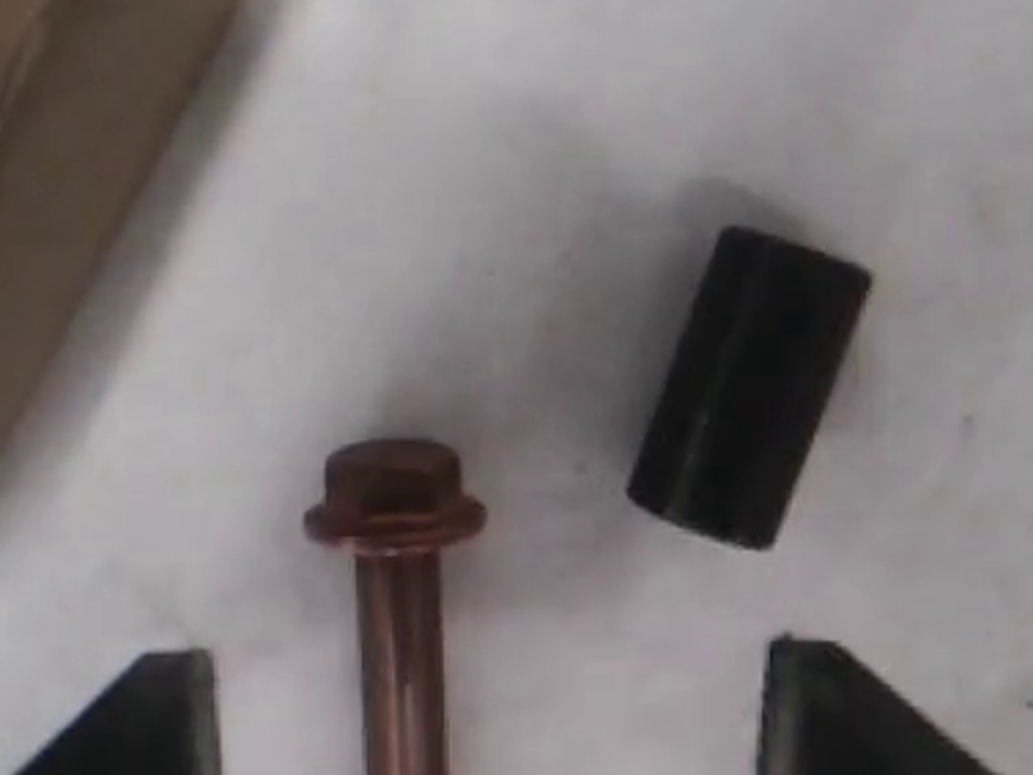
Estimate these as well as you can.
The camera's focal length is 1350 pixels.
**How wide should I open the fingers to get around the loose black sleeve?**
Around 1.7 cm

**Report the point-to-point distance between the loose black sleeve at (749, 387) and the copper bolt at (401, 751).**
Around 5.5 cm

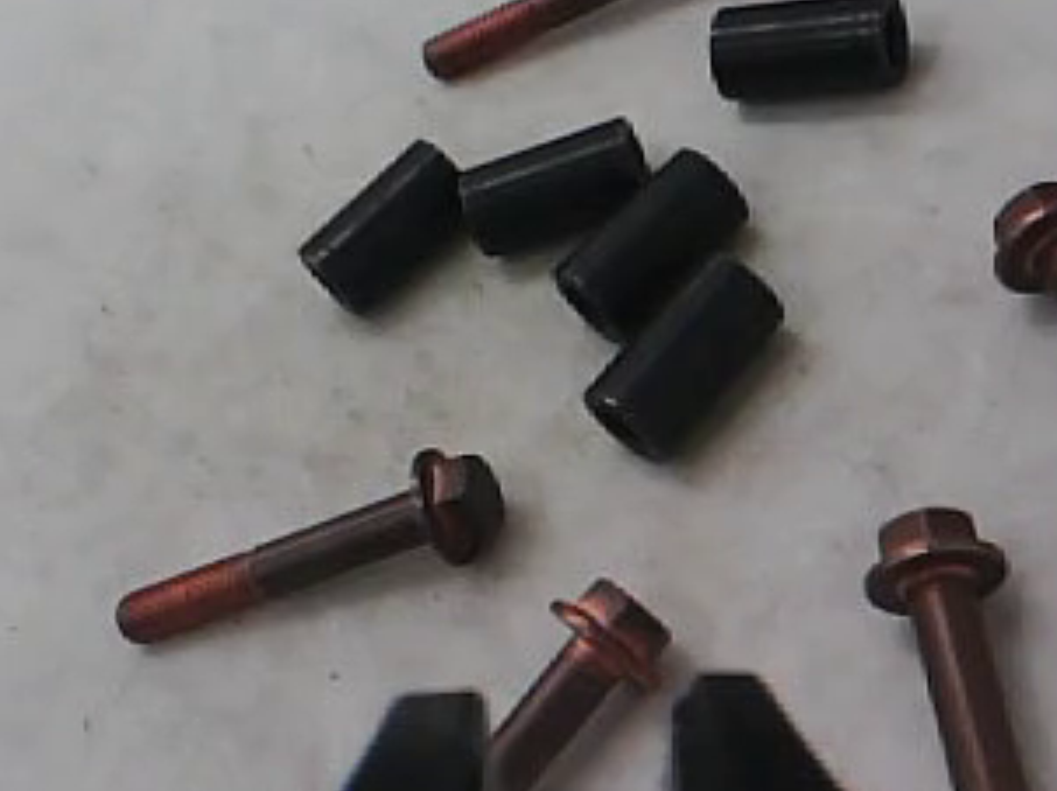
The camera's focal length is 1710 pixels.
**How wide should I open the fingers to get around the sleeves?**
Around 1.6 cm

